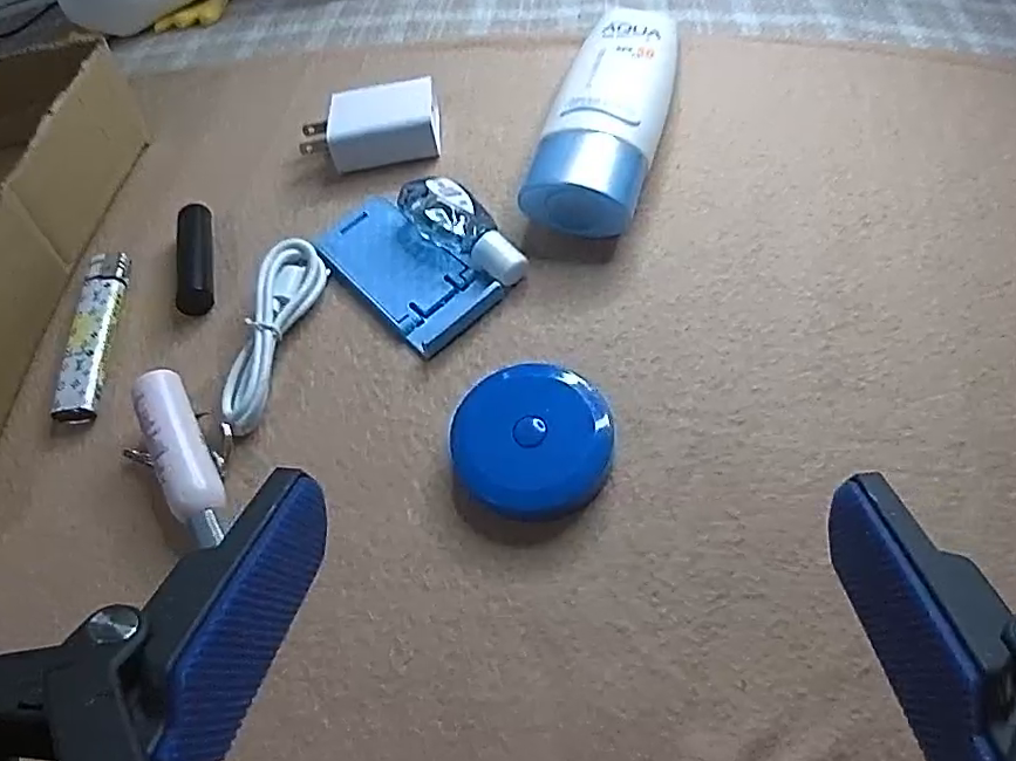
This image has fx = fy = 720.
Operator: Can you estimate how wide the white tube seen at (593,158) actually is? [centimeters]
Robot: 4.5
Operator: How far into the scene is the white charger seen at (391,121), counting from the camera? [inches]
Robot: 11.5
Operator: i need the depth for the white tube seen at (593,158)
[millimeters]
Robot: 261
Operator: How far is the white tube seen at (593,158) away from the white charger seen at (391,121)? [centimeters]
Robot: 9.2
